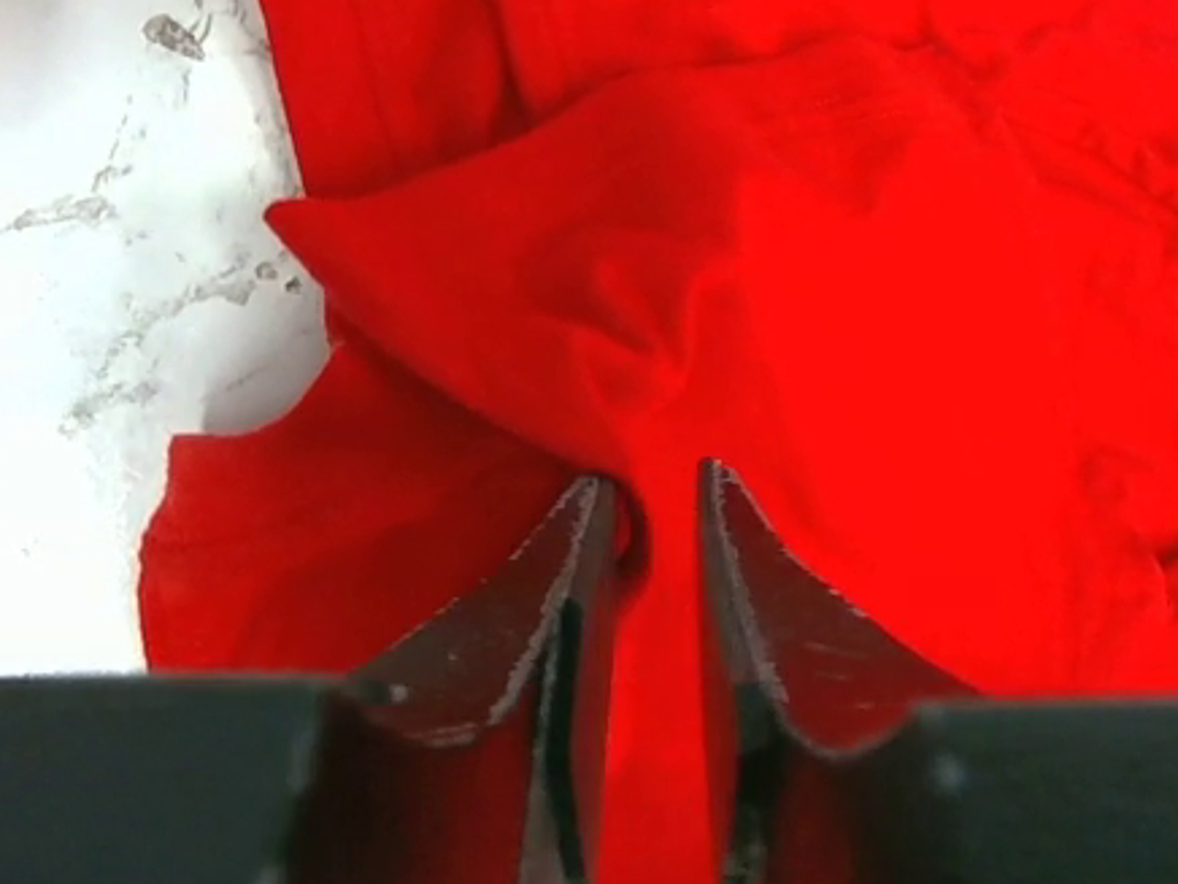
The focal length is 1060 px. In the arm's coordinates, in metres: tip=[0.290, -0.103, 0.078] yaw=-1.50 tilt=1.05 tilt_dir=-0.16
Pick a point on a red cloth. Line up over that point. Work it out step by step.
Red cloth: pixel (752, 128)
Spot straight below the gripper: (533, 498)
Offset right in the picture: about 0.036 m
Offset up in the picture: about 0.072 m
Picture right, in the arm's axes = (cos(yaw), sin(yaw)) = (cos(-1.50), sin(-1.50)) = (0.071, -0.997)
Picture up, in the arm's axes = (-sin(yaw), cos(yaw)) = (0.997, 0.071)
Move = offset right * picture right + offset up * picture up = 0.036 * (0.071, -0.997) + 0.072 * (0.997, 0.071) = (0.074, -0.031) m
Target = tip + move = (0.290, -0.103) + (0.074, -0.031) = (0.364, -0.134) m
Distance to move = sqrt(0.074^2 + (-0.031)^2) = 0.080 m
Lined up already (within 0.02 m)? 0.080 >= 0.02, so no
